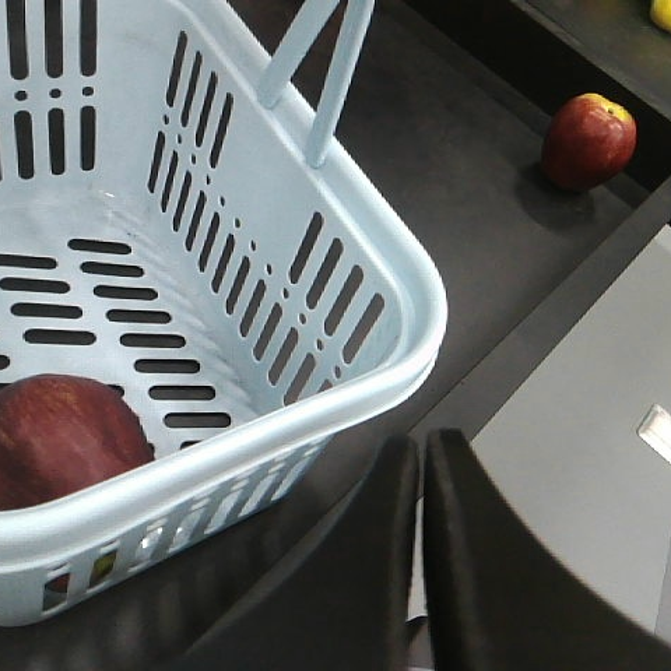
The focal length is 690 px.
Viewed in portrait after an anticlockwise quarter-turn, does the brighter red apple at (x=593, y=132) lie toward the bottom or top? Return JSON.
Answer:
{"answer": "top"}
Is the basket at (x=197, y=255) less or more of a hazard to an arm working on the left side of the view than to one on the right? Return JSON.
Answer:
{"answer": "more"}
